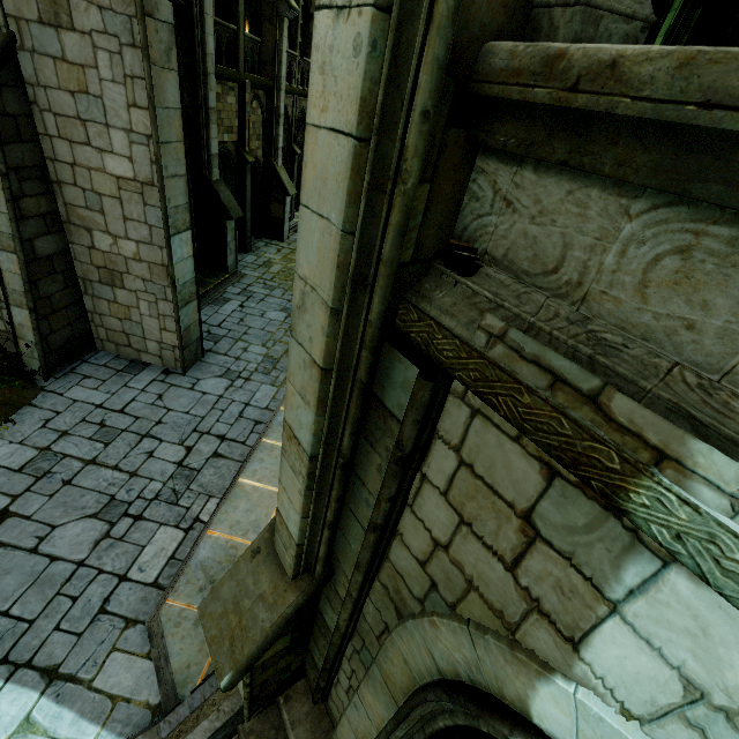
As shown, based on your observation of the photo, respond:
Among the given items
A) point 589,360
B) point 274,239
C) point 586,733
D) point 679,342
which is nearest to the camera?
point 679,342

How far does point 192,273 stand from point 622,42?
30.7 feet

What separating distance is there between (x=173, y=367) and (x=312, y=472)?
895cm

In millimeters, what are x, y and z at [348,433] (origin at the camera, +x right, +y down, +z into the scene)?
(-121, 363, 2096)

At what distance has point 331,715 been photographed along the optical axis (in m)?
4.20

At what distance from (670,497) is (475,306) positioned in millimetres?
925

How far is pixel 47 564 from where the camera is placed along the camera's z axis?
5691 millimetres

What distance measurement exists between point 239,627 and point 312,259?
3330 mm

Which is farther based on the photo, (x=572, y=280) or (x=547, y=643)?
(x=547, y=643)

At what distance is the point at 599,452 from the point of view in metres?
1.17

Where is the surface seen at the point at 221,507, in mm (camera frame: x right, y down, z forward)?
(-2764, 2570, 6883)

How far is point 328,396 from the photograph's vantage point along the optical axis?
6.60 ft

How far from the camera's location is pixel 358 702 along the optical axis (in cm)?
332

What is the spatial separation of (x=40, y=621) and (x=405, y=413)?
6.64m

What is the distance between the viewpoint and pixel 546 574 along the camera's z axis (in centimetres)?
144

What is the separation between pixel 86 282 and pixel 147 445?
436 centimetres

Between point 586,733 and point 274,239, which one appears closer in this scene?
point 586,733

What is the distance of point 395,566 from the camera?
93.4 inches

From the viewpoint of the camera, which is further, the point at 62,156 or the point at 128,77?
the point at 62,156

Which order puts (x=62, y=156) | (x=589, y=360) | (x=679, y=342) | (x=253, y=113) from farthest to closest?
1. (x=253, y=113)
2. (x=62, y=156)
3. (x=589, y=360)
4. (x=679, y=342)

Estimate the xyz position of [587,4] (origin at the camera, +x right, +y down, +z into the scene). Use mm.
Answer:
(695, -1168, 1181)

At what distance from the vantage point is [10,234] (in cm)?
723

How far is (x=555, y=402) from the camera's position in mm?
1261
